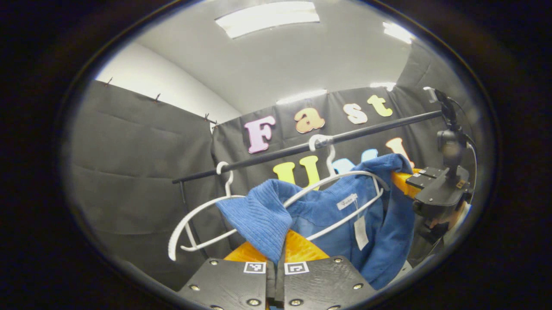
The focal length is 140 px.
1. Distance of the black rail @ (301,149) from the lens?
From the viewpoint of this photo, the black rail @ (301,149) is 0.312 meters away.
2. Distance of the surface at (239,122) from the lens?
From the viewpoint of this photo, the surface at (239,122) is 1.427 meters away.
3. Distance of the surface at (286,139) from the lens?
From the viewpoint of this photo, the surface at (286,139) is 1.182 meters away.
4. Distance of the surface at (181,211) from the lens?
From the viewpoint of this photo, the surface at (181,211) is 0.772 meters away.
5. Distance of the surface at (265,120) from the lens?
From the viewpoint of this photo, the surface at (265,120) is 1.320 meters away.
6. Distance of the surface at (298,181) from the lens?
From the viewpoint of this photo, the surface at (298,181) is 1.033 meters away.
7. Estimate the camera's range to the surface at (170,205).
As far as I can tell, the surface at (170,205) is 0.711 meters from the camera.
